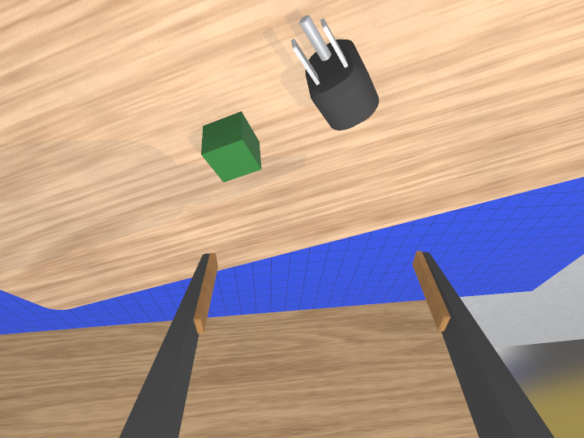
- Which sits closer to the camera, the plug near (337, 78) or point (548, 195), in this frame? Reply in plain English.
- The plug near (337, 78) is the nearer one.
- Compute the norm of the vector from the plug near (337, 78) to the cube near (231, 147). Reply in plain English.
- About 5.9 centimetres.
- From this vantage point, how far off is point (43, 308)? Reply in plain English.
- Estimated at 33.1 centimetres.
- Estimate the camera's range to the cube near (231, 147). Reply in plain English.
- Roughly 16.8 centimetres from the viewpoint.
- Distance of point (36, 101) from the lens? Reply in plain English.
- Point (36, 101) sits about 16.2 centimetres away.
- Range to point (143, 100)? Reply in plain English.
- It's 16.8 centimetres away.
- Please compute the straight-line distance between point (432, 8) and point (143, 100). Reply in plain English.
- Approximately 13.6 centimetres.
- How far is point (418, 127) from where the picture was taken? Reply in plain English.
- It's roughly 20.0 centimetres from the lens.
